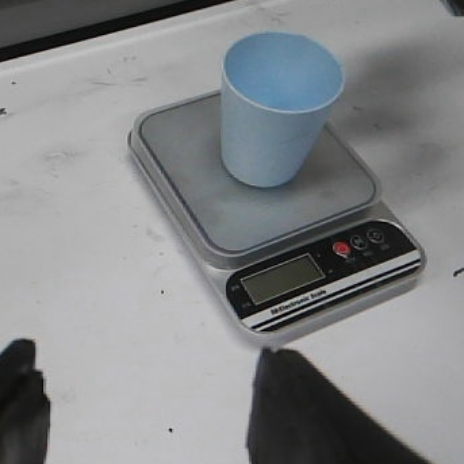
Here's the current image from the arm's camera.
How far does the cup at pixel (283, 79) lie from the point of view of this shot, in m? Close to 0.450 m.
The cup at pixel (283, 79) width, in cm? Somewhere near 7.0 cm.
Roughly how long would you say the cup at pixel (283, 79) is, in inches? Estimated 3.9 in.
